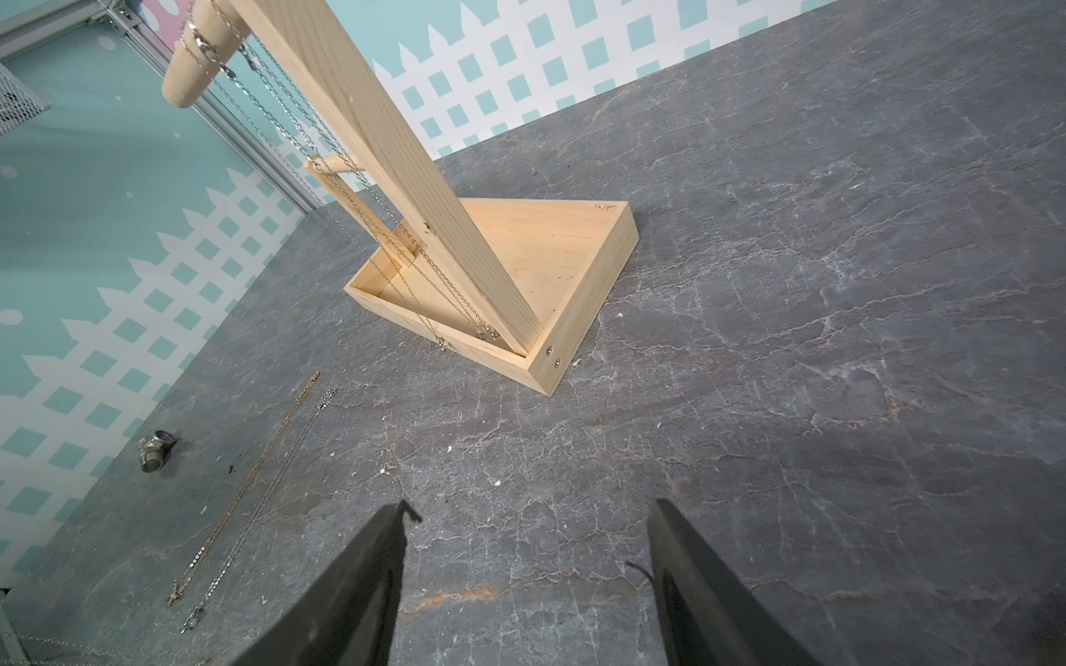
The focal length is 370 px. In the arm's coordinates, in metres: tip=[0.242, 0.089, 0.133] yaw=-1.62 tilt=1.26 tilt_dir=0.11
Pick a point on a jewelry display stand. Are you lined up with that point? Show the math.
Jewelry display stand: at (520, 259)
Going straight down, the gripper lands at: (644, 615)
Error right in the picture ≈ -0.063 m
Error up in the picture ≈ 0.275 m
Picture right, in the arm's axes = (cos(yaw), sin(yaw)) = (cos(-1.62), sin(-1.62)) = (-0.049, -0.999)
Picture up, in the arm's axes = (-sin(yaw), cos(yaw)) = (0.999, -0.049)
Move = error right · picture right + error up · picture up = -0.063 · (-0.049, -0.999) + 0.275 · (0.999, -0.049) = (0.278, 0.049) m
New position = tip + move = (0.242, 0.089) + (0.278, 0.049) = (0.520, 0.138) m
Length of the move = √(0.278² + 0.049²) = 0.282 m
Lined up (within 0.02 m)? 0.282 ≥ 0.02, so no
